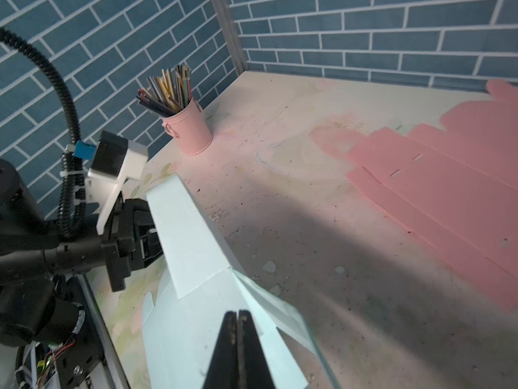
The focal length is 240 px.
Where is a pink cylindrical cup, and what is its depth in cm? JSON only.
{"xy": [185, 126], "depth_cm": 56.9}
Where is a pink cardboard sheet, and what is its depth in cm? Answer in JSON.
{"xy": [474, 157], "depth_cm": 35.7}
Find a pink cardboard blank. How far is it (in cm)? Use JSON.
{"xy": [509, 225], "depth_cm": 29.2}
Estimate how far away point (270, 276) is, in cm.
36.1
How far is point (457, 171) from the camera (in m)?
0.353
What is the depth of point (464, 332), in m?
0.252
